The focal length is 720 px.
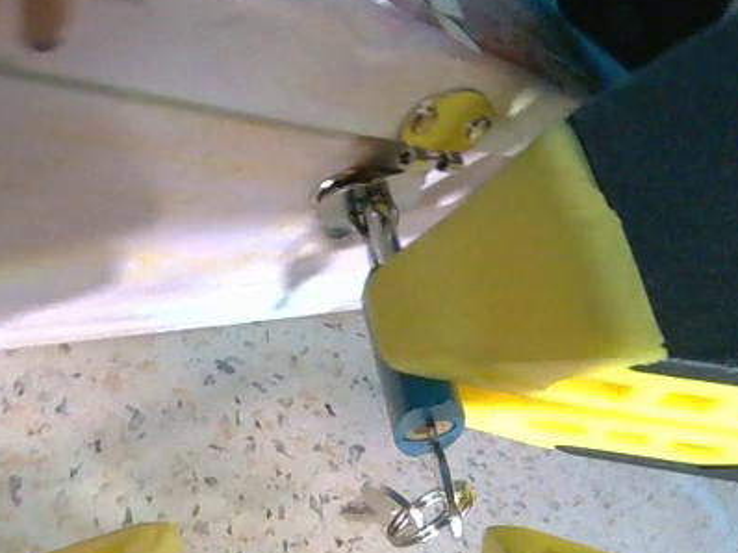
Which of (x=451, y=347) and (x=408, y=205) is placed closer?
(x=451, y=347)

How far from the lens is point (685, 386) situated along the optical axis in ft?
0.30

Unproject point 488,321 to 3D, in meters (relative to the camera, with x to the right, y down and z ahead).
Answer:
(0.016, 0.006, 0.100)

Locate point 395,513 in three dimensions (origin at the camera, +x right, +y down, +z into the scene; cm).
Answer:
(0.6, 5.6, 16.9)

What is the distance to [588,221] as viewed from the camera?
0.10 m

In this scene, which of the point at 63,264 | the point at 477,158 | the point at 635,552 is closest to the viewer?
the point at 63,264

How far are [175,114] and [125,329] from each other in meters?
0.07

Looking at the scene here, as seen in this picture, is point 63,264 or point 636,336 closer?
point 636,336

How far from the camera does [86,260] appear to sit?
0.364 feet

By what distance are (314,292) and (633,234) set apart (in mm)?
92

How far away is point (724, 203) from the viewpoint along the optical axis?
94mm

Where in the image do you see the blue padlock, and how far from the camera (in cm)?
[414,407], 10.7 cm

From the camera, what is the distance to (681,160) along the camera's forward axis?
9.7 centimetres

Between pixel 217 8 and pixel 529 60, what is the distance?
2.95 inches

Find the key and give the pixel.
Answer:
[418, 507]

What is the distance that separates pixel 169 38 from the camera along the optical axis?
7.8 cm

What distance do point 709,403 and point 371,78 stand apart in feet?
0.20

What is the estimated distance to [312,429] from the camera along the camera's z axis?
16.8 centimetres

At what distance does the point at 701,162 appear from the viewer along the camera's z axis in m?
0.10
